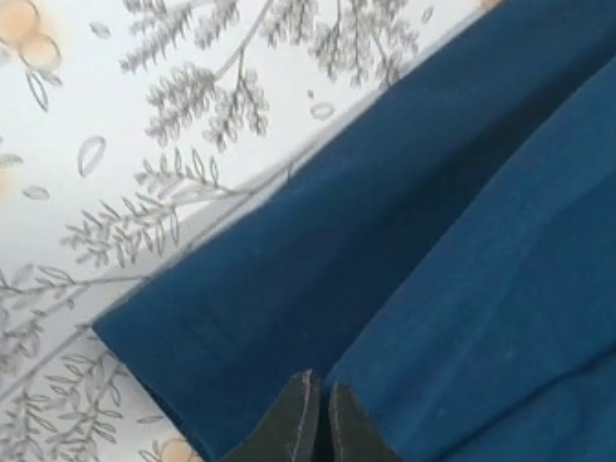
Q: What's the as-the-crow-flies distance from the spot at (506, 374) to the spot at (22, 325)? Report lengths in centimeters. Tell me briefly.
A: Straight line: 15.8 cm.
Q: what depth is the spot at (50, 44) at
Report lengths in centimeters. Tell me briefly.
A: Close to 20.0 cm.
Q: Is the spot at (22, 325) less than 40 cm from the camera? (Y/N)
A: Y
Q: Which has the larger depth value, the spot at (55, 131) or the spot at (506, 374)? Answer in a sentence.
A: The spot at (506, 374) is the farther one.
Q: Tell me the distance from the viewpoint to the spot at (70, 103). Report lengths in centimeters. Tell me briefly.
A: 20.2 cm from the camera.
